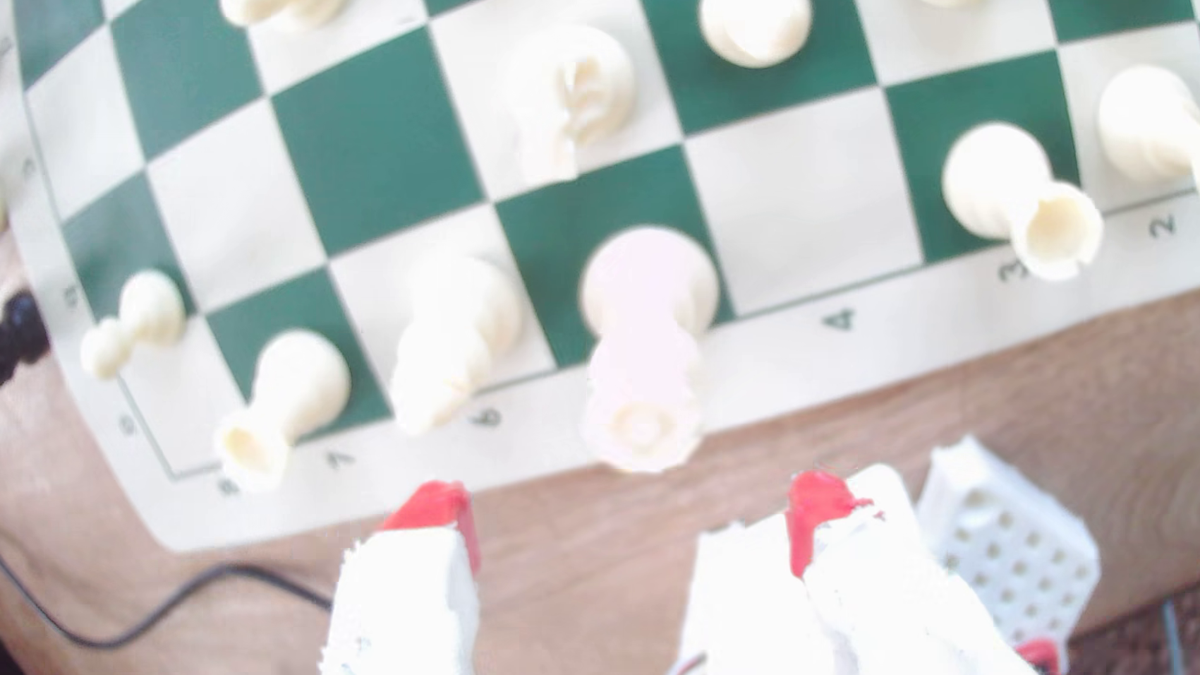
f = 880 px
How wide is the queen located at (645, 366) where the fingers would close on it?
17 mm.
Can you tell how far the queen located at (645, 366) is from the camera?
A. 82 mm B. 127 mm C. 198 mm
B.
